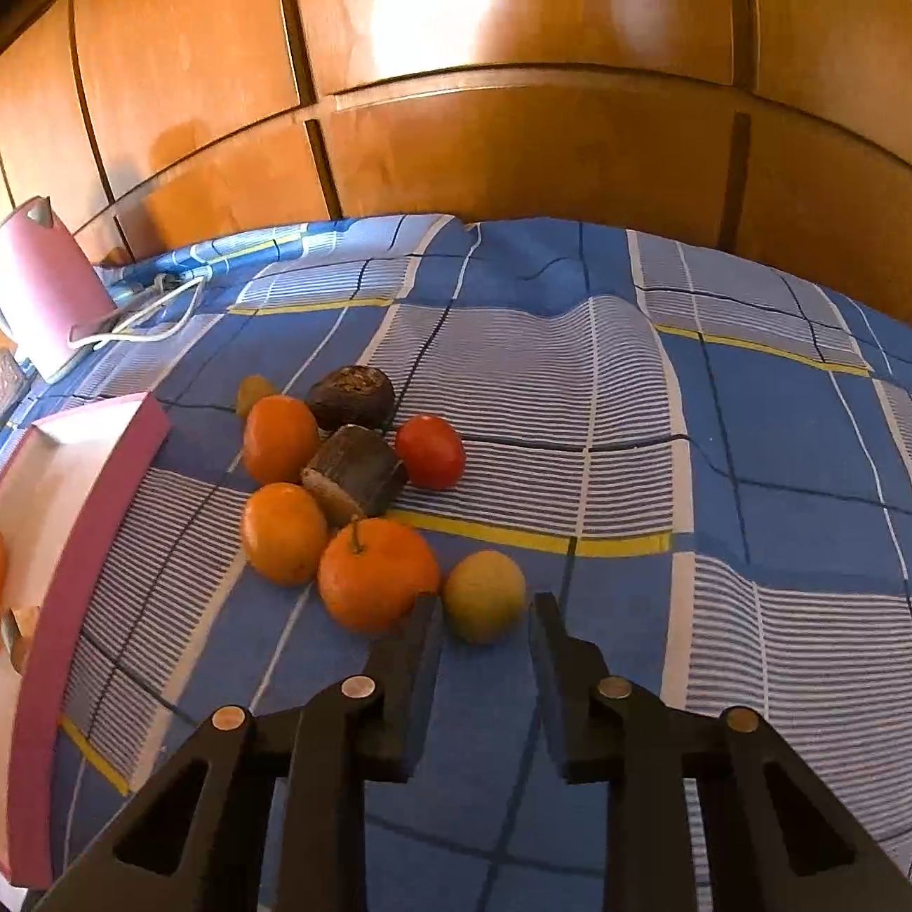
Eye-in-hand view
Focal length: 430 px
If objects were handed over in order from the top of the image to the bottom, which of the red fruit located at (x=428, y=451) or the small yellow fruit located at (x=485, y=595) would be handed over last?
the small yellow fruit
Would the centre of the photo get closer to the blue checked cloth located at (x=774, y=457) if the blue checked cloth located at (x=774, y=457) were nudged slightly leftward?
yes
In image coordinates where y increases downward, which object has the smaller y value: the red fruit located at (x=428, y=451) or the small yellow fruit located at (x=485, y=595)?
the red fruit
